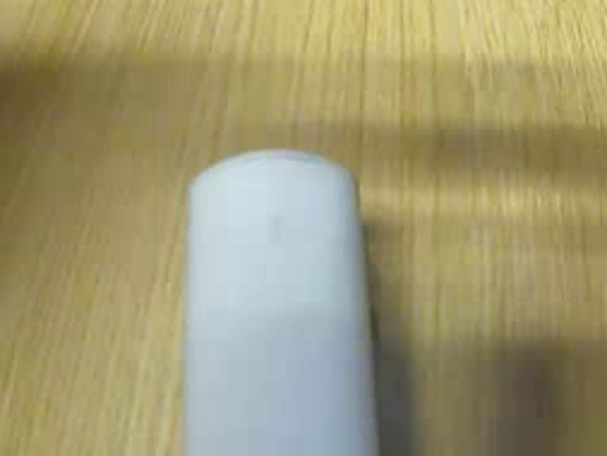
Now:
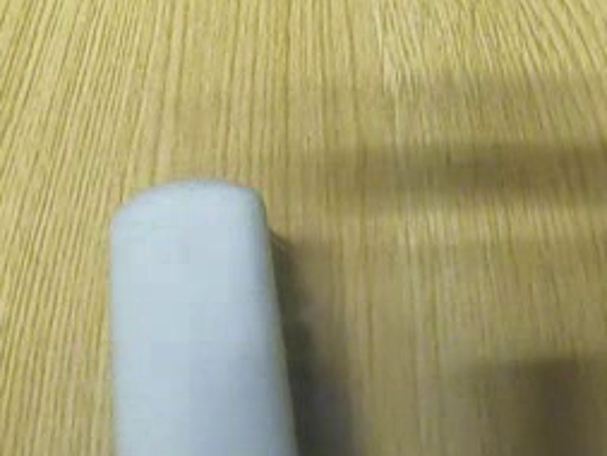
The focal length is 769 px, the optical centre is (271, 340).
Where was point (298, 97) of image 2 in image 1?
[374, 71]
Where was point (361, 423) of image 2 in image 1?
[420, 414]
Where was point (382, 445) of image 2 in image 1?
[441, 438]
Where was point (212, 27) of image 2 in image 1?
out of view
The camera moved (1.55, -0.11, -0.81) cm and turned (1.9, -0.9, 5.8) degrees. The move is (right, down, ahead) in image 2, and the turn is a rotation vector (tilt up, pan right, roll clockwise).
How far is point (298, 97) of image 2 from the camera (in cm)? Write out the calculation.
In image 1: (374, 71)
Lens distortion: too large to triangulate
Depth by eye: about 20.4 cm
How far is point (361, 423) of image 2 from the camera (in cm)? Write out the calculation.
In image 1: (420, 414)
Lens distortion: too large to triangulate
Depth by eye: about 16.0 cm
